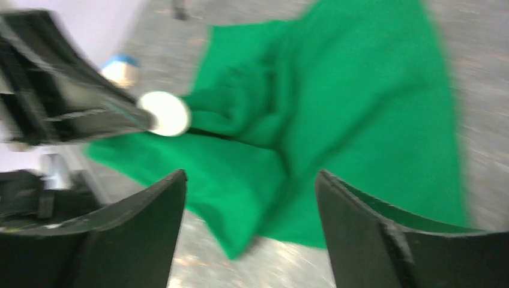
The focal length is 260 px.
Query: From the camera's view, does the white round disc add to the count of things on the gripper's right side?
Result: No
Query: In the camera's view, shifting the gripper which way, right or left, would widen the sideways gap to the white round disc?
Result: Right
